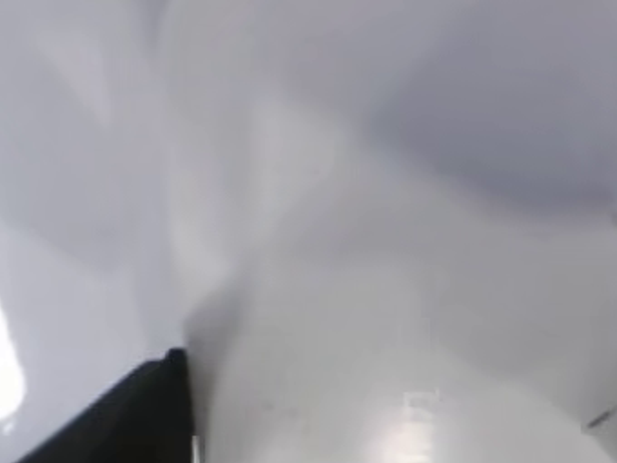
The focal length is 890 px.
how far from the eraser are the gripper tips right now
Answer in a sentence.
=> Right now, the eraser is 2.2 centimetres from the gripper tips.
